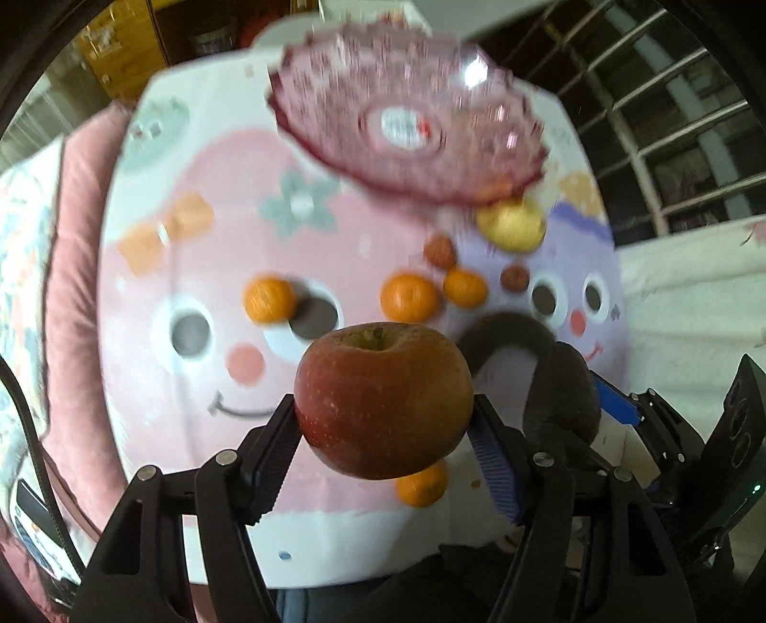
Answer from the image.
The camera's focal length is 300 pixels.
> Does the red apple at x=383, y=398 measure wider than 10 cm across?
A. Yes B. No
B
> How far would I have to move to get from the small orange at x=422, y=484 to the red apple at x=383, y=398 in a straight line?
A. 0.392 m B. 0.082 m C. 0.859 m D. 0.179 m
D
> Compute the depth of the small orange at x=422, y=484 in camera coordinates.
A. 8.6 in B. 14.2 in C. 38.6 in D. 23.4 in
A
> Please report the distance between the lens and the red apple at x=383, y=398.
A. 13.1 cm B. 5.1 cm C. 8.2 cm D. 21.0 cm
C
